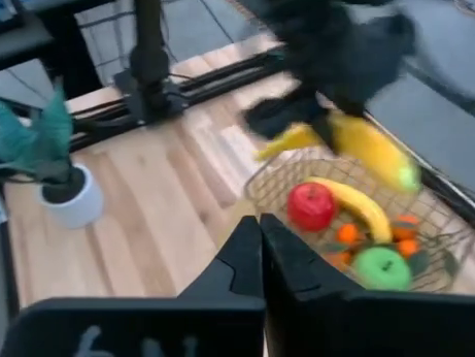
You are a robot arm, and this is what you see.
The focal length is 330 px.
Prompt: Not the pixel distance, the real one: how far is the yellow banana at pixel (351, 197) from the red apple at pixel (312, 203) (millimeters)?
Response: 84

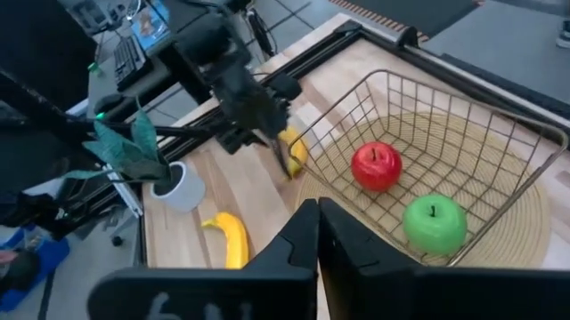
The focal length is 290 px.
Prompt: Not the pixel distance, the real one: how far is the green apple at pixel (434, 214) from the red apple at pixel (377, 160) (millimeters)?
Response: 121

